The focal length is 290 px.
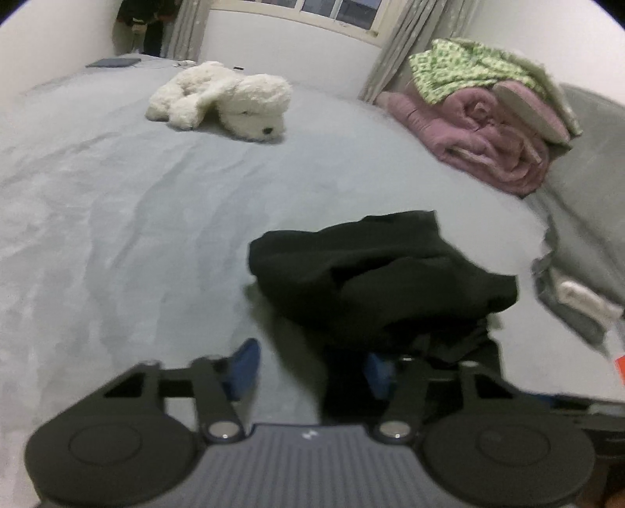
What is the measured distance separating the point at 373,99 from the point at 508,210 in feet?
5.414

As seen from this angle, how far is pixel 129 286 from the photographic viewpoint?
0.181 metres

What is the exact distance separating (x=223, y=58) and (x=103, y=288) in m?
2.433

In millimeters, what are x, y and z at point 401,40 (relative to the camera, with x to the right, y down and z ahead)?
(664, -1719, 1547)

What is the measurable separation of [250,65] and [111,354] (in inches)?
96.01

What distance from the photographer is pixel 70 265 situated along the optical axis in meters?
0.170

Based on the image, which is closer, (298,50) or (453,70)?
(453,70)

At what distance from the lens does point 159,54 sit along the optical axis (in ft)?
5.156

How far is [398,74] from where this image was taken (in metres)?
1.749

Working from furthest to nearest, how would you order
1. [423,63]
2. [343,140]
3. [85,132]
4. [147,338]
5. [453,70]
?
[423,63] > [453,70] > [343,140] > [85,132] > [147,338]

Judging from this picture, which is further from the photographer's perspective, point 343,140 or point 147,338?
point 343,140

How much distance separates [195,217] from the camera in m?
0.258

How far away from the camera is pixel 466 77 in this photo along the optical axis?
2.264 ft

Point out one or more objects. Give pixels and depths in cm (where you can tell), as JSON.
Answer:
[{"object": "white plush dog", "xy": [226, 100], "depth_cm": 38.6}, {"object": "crumpled black garment", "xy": [383, 273]}, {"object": "grey bed", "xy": [117, 219], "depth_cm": 22.0}]

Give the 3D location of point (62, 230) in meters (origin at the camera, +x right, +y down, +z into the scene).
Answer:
(-0.219, -0.040, 0.187)

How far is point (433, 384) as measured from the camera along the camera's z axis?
3.27 inches

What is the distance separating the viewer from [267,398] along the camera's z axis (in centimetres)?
16.0

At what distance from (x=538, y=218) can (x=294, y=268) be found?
103.4cm
